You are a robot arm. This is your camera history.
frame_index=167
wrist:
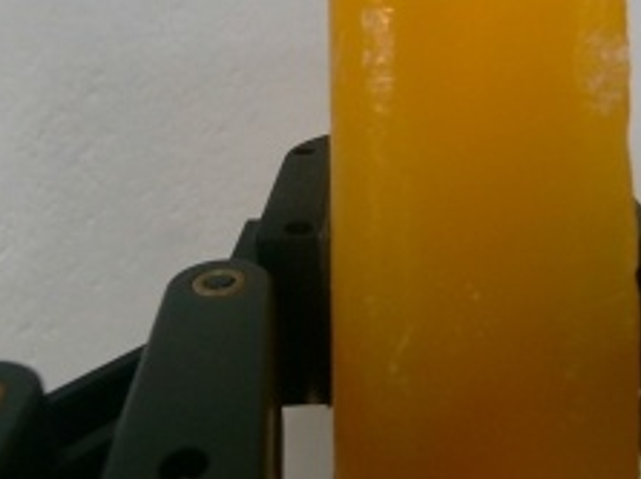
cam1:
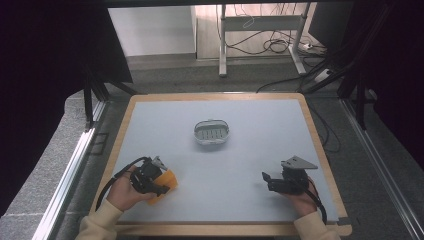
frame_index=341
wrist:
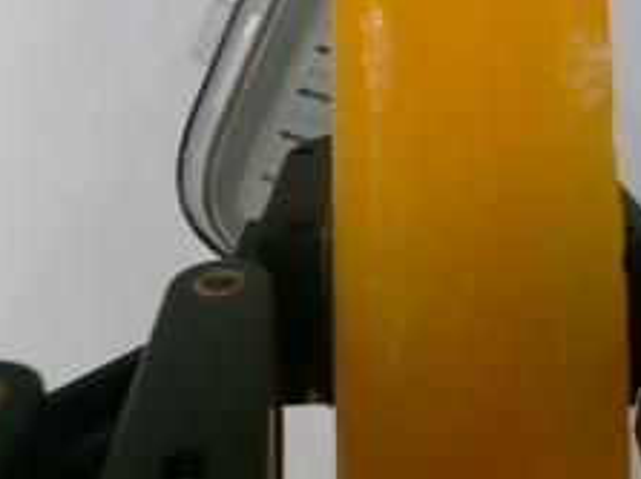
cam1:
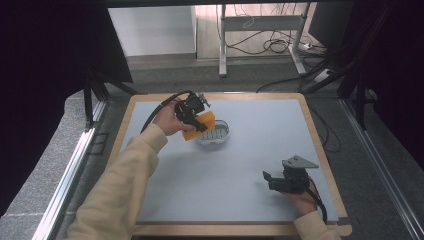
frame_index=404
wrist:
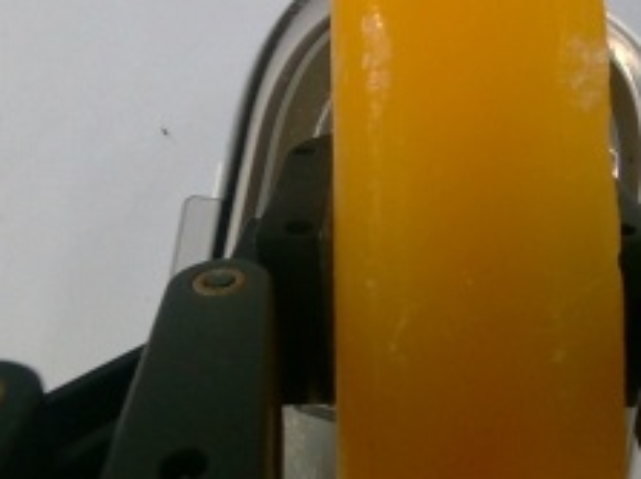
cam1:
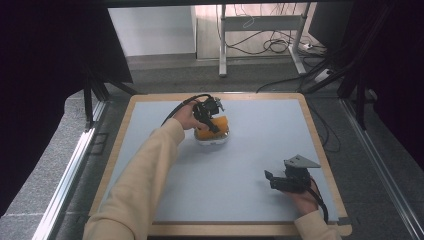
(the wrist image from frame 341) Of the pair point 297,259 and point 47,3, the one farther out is point 47,3.
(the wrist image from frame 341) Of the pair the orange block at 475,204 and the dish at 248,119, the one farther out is the dish.
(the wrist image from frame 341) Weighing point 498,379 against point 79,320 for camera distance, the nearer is point 498,379.
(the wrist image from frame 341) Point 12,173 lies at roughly 26 centimeters from the camera.
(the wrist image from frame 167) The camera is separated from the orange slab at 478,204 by 7 centimeters.
